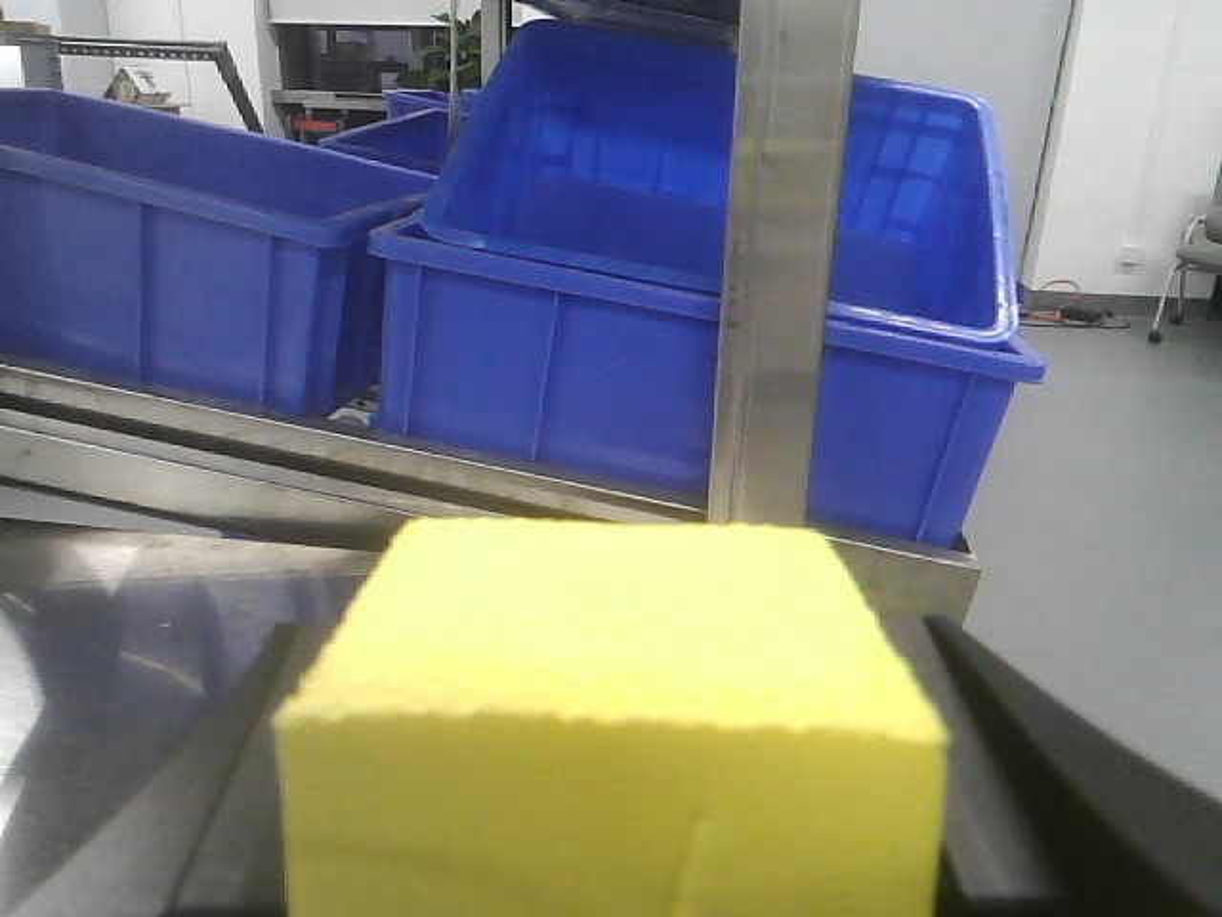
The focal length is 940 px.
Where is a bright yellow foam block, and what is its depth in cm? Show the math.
Position in the image: (554, 717)
Endpoints: (277, 718), (936, 718)
Span in pixels = 936 - 277 = 659 px
Actual span ~ 4.9 cm
Distance from the camera = focal length * actual span / span in pixels = 940 * 4.9 / 659 = 7.0 cm
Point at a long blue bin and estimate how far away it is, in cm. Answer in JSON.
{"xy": [520, 358], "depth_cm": 67.3}
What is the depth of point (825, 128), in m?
0.521
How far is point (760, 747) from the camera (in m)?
0.070
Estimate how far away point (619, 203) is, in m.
0.941
